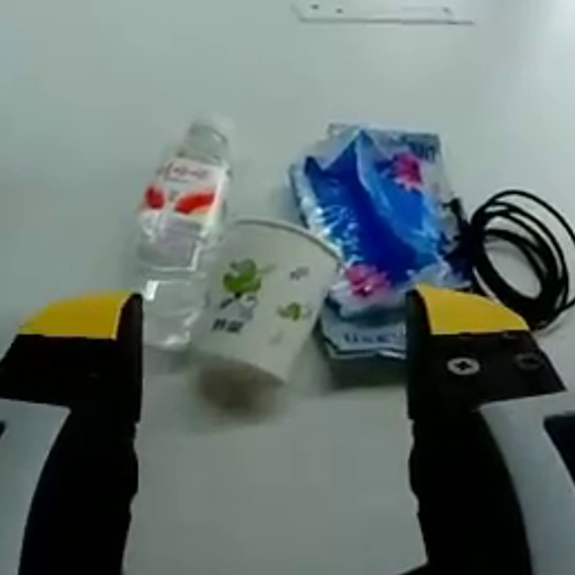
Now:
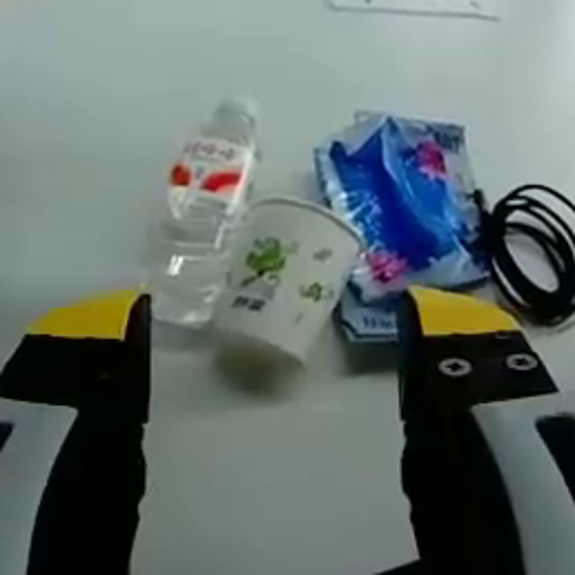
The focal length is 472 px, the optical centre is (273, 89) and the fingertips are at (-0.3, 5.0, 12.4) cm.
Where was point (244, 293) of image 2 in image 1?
[222, 315]
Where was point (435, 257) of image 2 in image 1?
[414, 269]
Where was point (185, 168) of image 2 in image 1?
[158, 190]
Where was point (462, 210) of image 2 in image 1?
[440, 220]
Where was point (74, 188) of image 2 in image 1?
[49, 213]
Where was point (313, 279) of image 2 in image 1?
[290, 299]
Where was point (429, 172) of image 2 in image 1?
[405, 183]
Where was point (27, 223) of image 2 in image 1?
[4, 250]
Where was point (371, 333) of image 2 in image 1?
[352, 348]
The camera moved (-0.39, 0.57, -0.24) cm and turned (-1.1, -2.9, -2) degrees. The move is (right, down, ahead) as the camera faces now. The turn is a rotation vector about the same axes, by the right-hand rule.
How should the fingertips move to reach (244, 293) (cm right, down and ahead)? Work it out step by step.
Same point in image 1: (222, 315)
Lens distortion: too large to triangulate
Depth ~ 22.5 cm
Right of the camera ~ -1.5 cm
Down from the camera ~ 10.4 cm
Offset = (right, down, depth) - fingertips = (-1.5, 10.4, 22.5) - (-0.3, 5.0, 12.4) = (-1.2, 5.4, 10.1) cm
Between the fingers? no
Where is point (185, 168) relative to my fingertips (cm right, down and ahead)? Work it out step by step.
Same point in image 1: (158, 190)
Lens distortion: small
With the camera's turn undone = (158, 190) rotated by (1.1, 2.9, 2) degrees = (180, 176)
Disparity in y = 176 - 168 = 8 px, too small to triangulate
Depth ~ 28.6 cm
Right of the camera ~ -5.5 cm
Down from the camera ~ 4.9 cm
Offset = (right, down, depth) - fingertips = (-5.5, 4.9, 28.6) - (-0.3, 5.0, 12.4) = (-5.2, -0.1, 16.2) cm
Between the fingers? no
